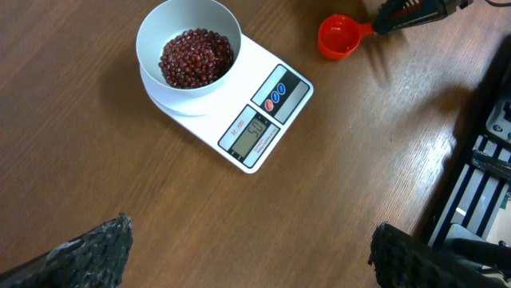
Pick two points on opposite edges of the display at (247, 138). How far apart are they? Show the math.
Physical size ≈ 5.3 cm
Edges: (237, 153), (261, 121)
Size in pixels = sqrt((261 - 237)^2 + (153 - 121)^2) = 40 px
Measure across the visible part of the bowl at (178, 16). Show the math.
Physical size ≈ 12.0 cm
Edges: (136, 48), (240, 48)
Size in pixels = 240 - 136 = 104 px
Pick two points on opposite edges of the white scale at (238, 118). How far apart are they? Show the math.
Physical size ≈ 15.2 cm
Edges: (190, 131), (255, 43)
Size in pixels = sqrt((255 - 190)^2 + (131 - 43)^2) = 109 px
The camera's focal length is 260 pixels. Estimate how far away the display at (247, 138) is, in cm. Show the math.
Depth = focal length * physical size / size in pixels = 260 * 5.3 / 40 = 34.5 cm
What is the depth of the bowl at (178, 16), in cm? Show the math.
Depth = focal length * physical size / size in pixels = 260 * 12.0 / 104 = 30.0 cm
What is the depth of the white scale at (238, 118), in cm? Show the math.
Depth = focal length * physical size / size in pixels = 260 * 15.2 / 109 = 36.3 cm
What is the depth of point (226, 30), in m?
0.328
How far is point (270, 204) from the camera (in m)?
0.342
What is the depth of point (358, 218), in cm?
34.1
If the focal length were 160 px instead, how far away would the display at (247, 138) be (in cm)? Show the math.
Depth = focal length * physical size / size in pixels = 160 * 5.3 / 40 = 21.2 cm
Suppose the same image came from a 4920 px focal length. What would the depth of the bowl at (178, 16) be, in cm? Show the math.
Depth = focal length * physical size / size in pixels = 4920 * 12.0 / 104 = 567.7 cm
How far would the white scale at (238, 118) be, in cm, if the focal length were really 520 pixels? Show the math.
Depth = focal length * physical size / size in pixels = 520 * 15.2 / 109 = 72.5 cm
